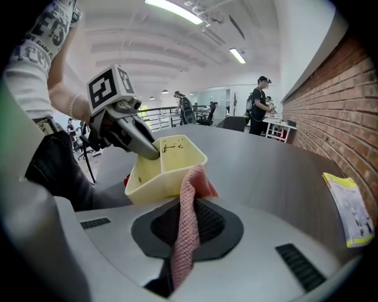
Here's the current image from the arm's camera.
Of point column 154, row 181 and point column 247, row 173, which lies nearer to the camera?
Answer: point column 154, row 181
Tell me how far it is between the cloth at column 190, row 189 and point column 176, row 134. In m, please.
Answer: approx. 0.535 m
Can you tell how far point column 195, row 166 is from the camera (m)?
Answer: approx. 0.104 m
How far away from the viewer does point column 176, row 134 sit (m)?
Answer: approx. 0.599 m
